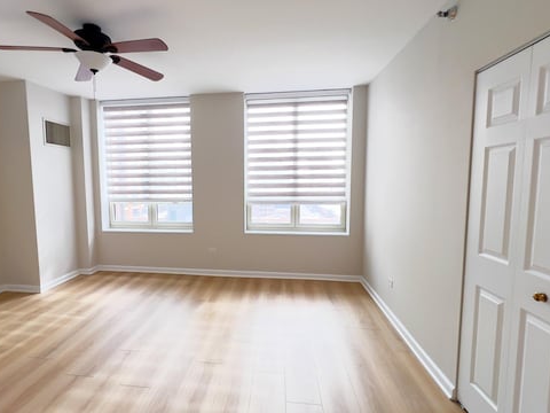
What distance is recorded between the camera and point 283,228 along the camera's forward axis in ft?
14.6

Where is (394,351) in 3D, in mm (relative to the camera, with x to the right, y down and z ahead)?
(985, 1221, 2609)

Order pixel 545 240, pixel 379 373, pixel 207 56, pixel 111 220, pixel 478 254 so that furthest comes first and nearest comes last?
pixel 111 220
pixel 207 56
pixel 379 373
pixel 478 254
pixel 545 240

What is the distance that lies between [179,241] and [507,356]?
377cm

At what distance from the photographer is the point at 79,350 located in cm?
233

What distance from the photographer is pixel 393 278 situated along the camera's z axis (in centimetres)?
310

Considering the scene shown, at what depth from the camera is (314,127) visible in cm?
423

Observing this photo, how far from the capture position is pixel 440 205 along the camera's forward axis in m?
2.23

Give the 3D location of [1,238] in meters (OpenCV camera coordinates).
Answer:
(-3.55, 0.41, 3.38)

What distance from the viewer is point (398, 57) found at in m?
2.98

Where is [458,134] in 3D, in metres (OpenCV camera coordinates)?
(1.16, -0.46, 2.03)

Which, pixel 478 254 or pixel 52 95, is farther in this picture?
pixel 52 95

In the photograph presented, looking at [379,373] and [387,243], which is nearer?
[379,373]

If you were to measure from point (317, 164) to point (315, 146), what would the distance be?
0.26m

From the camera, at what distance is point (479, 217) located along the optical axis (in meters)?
1.86

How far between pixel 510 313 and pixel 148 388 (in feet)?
7.28

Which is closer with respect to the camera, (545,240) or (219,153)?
(545,240)

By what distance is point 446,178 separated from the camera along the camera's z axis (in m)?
2.16

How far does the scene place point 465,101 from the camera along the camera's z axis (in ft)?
6.47

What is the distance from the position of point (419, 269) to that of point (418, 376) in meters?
0.79

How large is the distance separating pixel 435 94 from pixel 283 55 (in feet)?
4.62

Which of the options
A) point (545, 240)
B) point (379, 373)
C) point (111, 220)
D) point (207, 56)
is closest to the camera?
point (545, 240)

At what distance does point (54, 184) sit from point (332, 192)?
3.89 m
